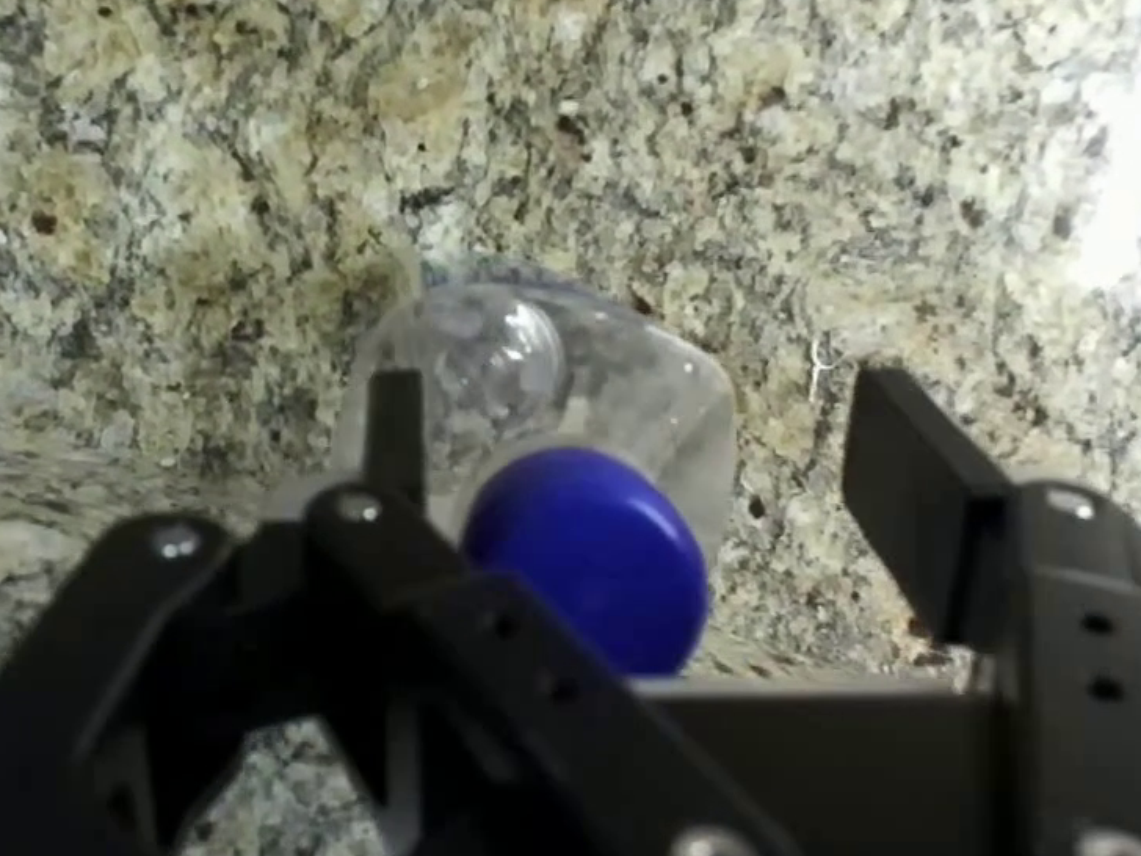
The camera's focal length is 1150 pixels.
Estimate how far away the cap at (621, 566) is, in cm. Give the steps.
Actual size ~ 3.1 cm
Endpoints: (497, 472), (703, 628)
Size in the image = sqrt((703 - 497)**2 + (628 - 472)**2) = 258 px
Distance = focal length * actual size / size in the image = 1150 * 3.1 / 258 = 13.8 cm
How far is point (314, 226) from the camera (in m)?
0.307
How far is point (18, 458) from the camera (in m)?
0.265
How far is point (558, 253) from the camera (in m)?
0.310
